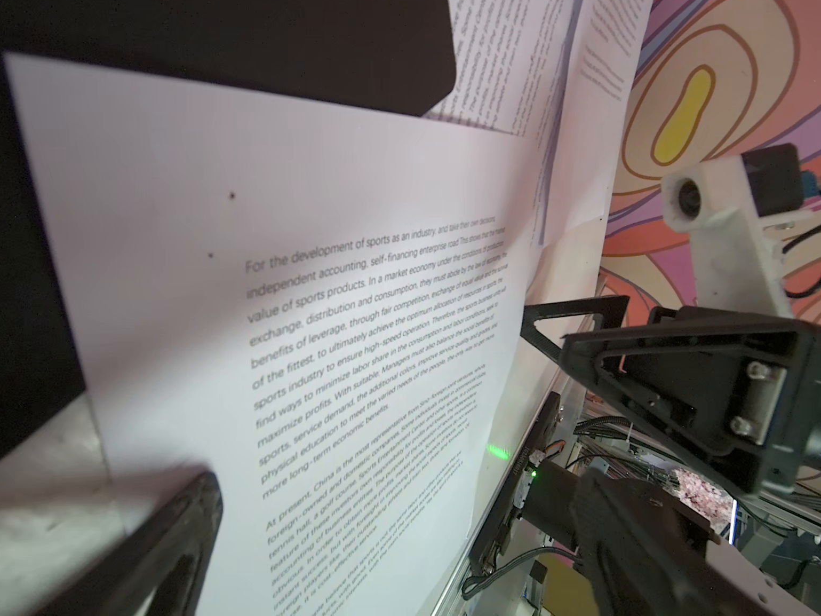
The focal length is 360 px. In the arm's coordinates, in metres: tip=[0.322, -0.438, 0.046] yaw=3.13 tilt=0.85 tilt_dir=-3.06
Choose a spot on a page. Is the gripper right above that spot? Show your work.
Page: at (289, 247)
Spot straight below the gripper: (304, 426)
Error right in the image: about 0.000 m
Error up in the image: about 0.057 m
Image right, in the arm's axes = (cos(yaw), sin(yaw)) = (cos(3.13), sin(3.13)) = (-1.000, 0.012)
Image up, in the arm's axes = (-sin(yaw), cos(yaw)) = (-0.012, -1.000)
Move = error right * image right + error up * image up = 0.000 * (-1.000, 0.012) + 0.057 * (-0.012, -1.000) = (-0.001, -0.057) m
New position = tip + move = (0.322, -0.438) + (-0.001, -0.057) = (0.321, -0.495) m
Distance to move = sqrt((-0.001)^2 + (-0.057)^2) = 0.057 m
Lined up (within 0.02 m)? 0.057 >= 0.02, so no
